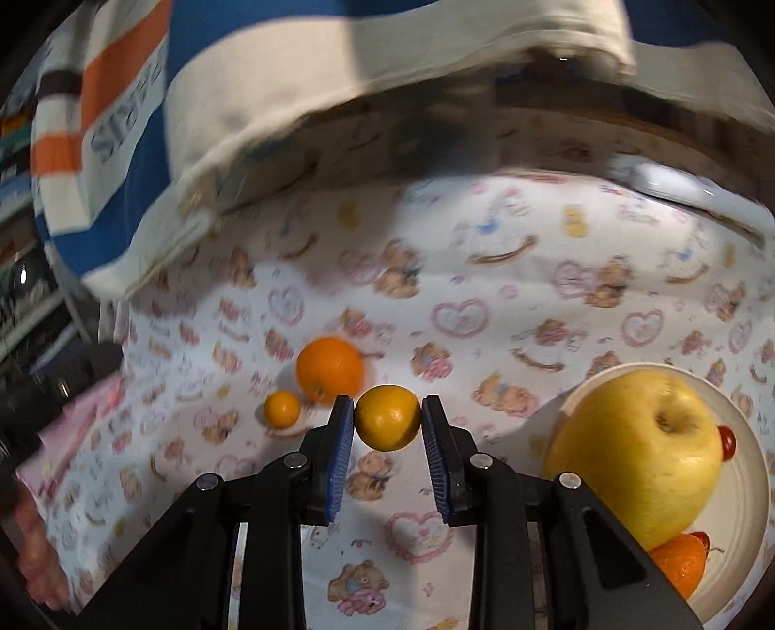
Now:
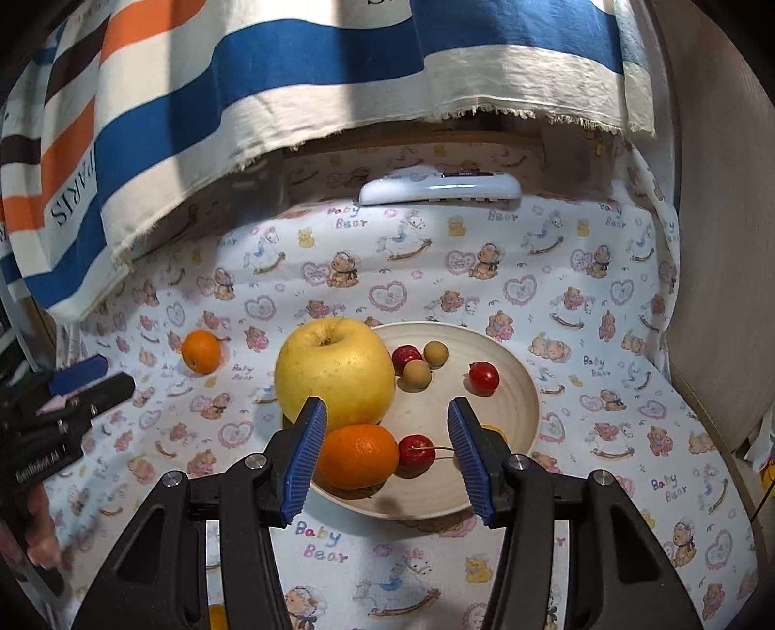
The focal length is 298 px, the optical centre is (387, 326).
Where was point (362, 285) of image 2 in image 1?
[622, 308]
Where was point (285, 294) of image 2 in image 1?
[513, 304]
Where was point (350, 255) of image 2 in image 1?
[628, 263]
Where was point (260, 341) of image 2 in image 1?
[437, 365]
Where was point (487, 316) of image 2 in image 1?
[710, 363]
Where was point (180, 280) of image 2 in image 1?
[305, 253]
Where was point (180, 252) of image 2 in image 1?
[310, 205]
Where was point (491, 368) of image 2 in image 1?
[731, 435]
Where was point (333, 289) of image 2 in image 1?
[586, 308]
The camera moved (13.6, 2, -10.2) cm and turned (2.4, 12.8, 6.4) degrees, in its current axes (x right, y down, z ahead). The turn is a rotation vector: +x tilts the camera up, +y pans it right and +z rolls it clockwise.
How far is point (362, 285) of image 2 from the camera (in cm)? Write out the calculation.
Same point in image 1: (622, 308)
Lens distortion: too large to triangulate
Depth by eye: about 27.9 cm
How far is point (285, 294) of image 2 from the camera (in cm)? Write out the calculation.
Same point in image 1: (513, 304)
Lens distortion: too large to triangulate
Depth by eye: about 28.1 cm
